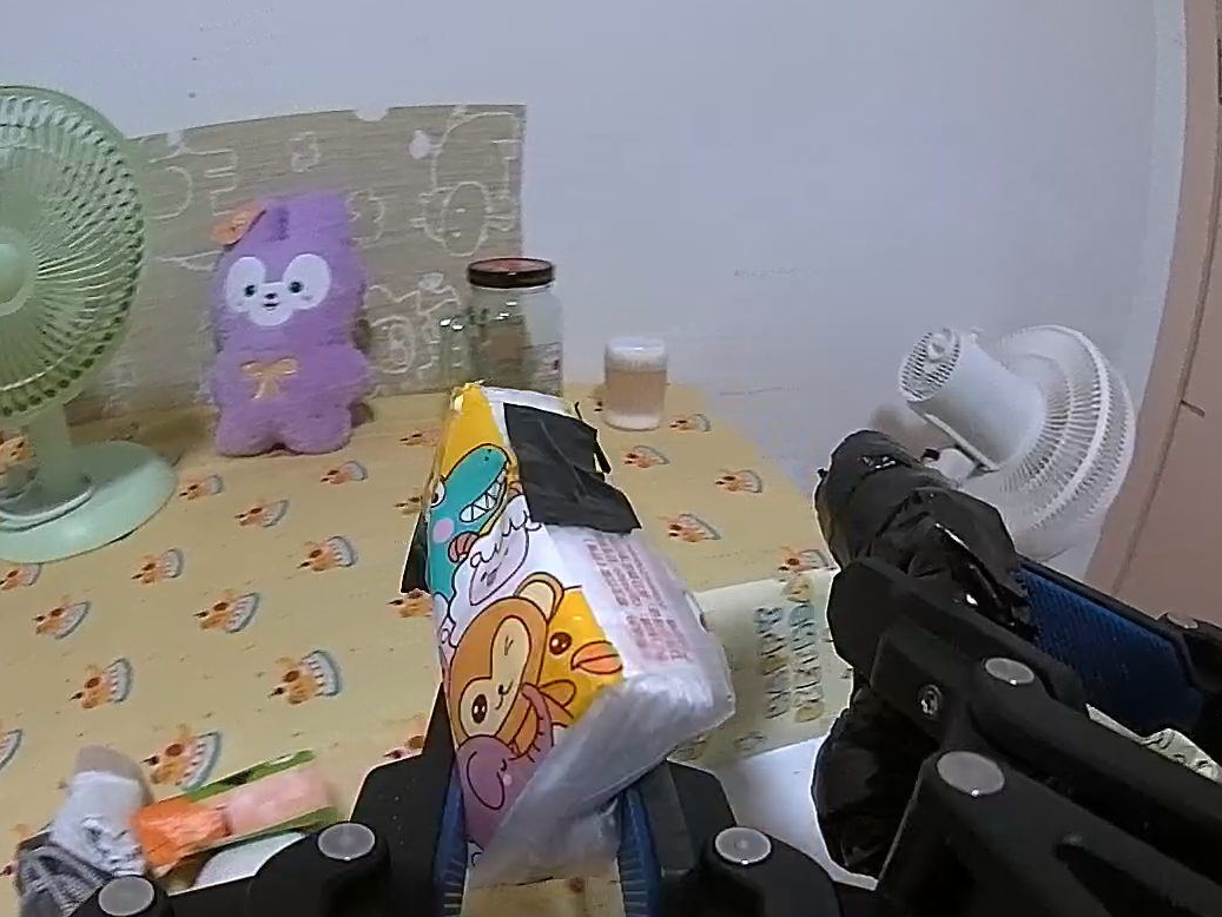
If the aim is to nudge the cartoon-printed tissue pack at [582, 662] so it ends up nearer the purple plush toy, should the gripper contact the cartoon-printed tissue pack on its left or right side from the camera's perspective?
Right
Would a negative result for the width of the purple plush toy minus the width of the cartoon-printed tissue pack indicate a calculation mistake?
Yes
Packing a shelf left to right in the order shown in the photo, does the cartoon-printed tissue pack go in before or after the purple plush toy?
After
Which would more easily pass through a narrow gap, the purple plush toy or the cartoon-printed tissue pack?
The cartoon-printed tissue pack
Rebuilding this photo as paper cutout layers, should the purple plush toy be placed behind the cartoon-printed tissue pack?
Yes
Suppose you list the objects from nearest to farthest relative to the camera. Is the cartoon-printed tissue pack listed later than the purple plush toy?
No
